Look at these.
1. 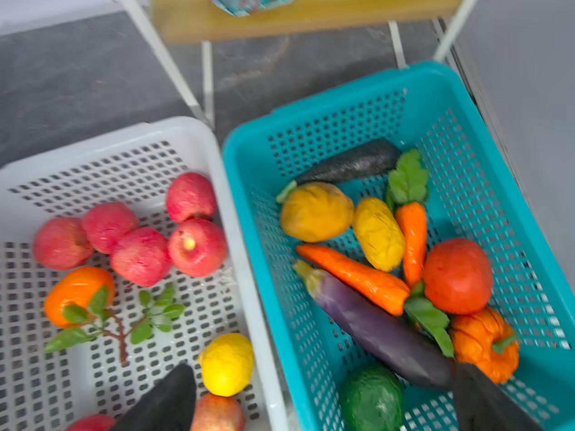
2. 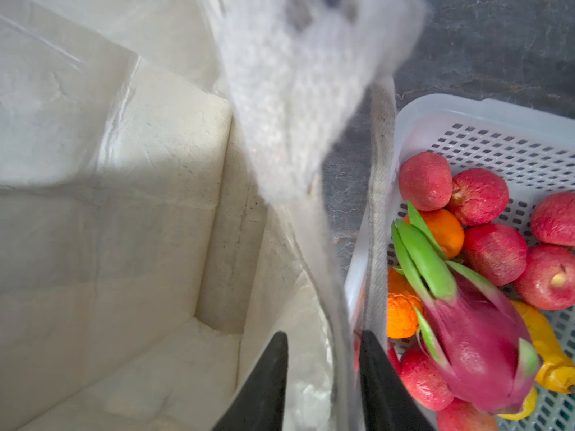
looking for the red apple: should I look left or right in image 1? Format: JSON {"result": "left"}
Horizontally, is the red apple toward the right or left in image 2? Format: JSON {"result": "right"}
